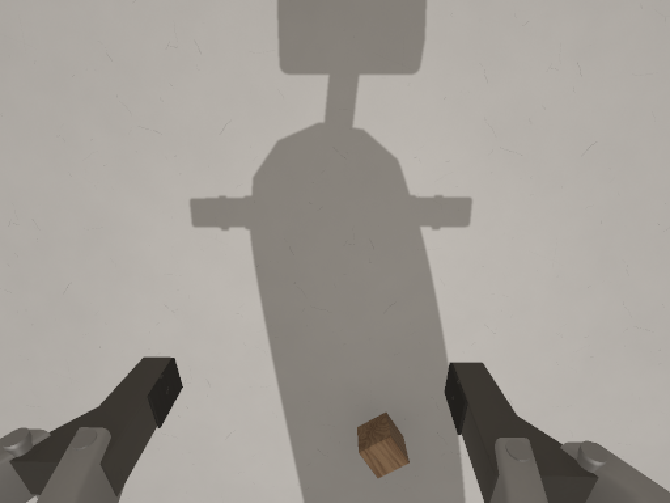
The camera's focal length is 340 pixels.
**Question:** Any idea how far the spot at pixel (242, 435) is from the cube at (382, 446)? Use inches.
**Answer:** approx. 4.3 in

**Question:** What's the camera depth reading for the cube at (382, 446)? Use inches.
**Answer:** approx. 9.1 in

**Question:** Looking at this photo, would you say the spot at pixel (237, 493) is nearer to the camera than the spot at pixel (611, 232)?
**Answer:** no

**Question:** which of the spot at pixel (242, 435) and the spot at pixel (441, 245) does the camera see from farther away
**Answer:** the spot at pixel (242, 435)

